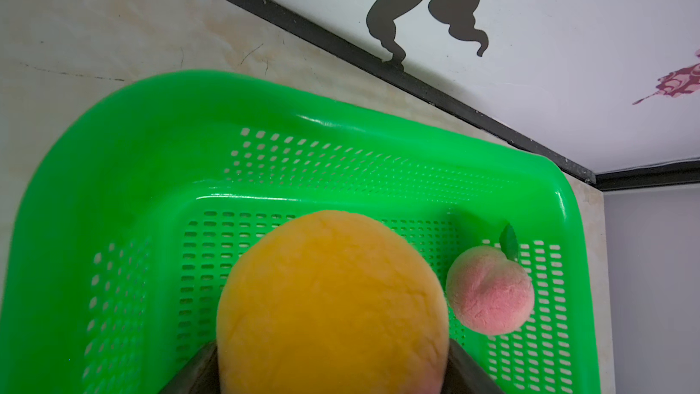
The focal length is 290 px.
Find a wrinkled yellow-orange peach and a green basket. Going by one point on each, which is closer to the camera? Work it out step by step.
Wrinkled yellow-orange peach: pixel (332, 309), depth ≈ 7.4 cm
Green basket: pixel (199, 157), depth ≈ 14.7 cm
Compare the depths: 7.4 < 14.7
Closer: wrinkled yellow-orange peach
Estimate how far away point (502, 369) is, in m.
0.289
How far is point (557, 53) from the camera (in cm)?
29.1
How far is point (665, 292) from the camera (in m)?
0.511
